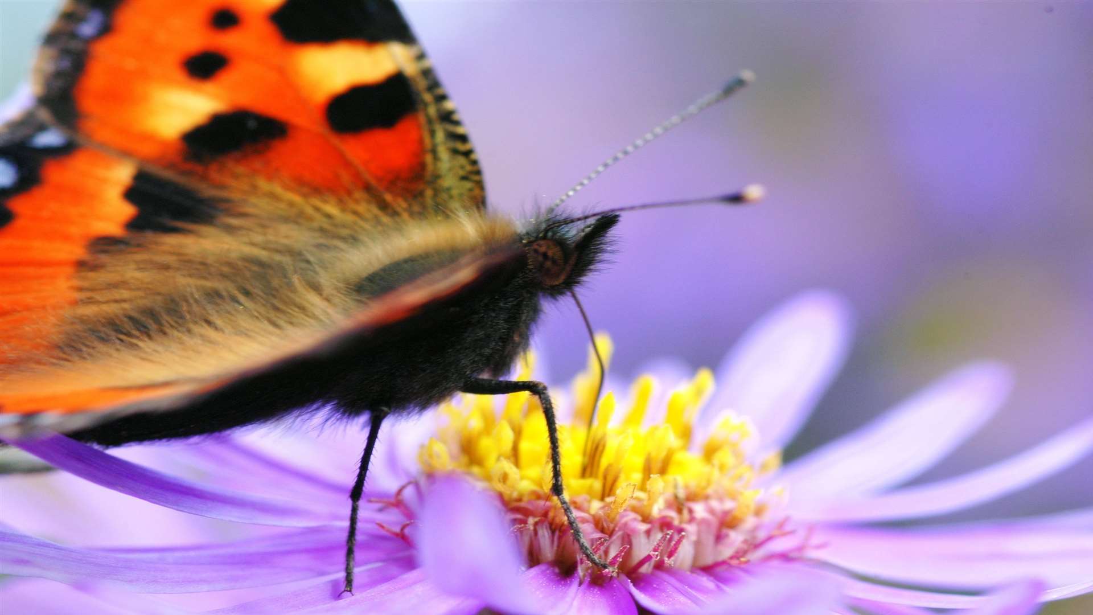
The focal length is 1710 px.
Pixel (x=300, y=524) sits 6.3 centimeters from the camera.
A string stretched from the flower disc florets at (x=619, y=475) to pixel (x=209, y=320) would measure 1.7 centimeters.
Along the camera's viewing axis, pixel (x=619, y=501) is 6.2 centimeters out.
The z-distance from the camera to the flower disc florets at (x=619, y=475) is 6.4 centimeters.
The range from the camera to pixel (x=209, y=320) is 5.8 centimeters.
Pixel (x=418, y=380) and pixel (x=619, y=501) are 0.9 centimeters apart.
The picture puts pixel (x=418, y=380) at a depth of 5.8 centimeters.
